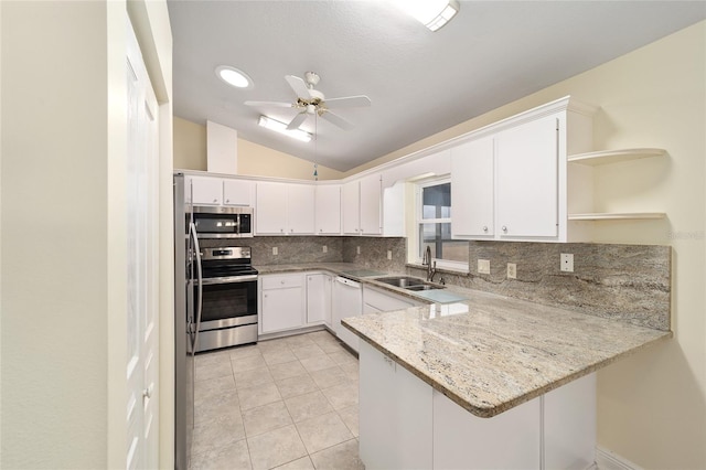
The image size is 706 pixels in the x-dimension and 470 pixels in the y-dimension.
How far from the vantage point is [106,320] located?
1.68 ft

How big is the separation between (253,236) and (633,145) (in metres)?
3.76

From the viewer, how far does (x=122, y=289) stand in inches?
23.5

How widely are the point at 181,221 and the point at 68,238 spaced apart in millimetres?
1099

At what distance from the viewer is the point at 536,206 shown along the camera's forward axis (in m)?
1.80

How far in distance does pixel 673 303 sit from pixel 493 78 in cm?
167

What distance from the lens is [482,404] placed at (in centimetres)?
89

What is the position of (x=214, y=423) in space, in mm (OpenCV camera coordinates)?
(-1007, 1369, 2109)

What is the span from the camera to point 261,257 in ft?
14.1

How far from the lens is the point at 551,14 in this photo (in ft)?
4.81

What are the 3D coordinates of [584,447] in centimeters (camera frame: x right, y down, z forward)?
(132, 121, 166)

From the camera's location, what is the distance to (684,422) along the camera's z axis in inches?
57.2

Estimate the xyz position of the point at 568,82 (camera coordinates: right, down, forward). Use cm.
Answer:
(142, -101, 191)

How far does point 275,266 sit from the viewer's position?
164 inches

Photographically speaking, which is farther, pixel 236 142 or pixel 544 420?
pixel 236 142

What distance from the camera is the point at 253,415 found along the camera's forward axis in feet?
7.24

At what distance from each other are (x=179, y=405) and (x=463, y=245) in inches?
96.9

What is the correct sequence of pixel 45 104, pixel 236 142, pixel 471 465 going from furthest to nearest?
pixel 236 142
pixel 471 465
pixel 45 104

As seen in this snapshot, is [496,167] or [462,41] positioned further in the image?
[496,167]

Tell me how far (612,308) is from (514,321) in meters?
0.57

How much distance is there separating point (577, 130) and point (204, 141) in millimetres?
4187

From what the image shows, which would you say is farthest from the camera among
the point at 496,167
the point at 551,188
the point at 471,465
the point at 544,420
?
the point at 496,167

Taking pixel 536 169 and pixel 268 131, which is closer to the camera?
pixel 536 169
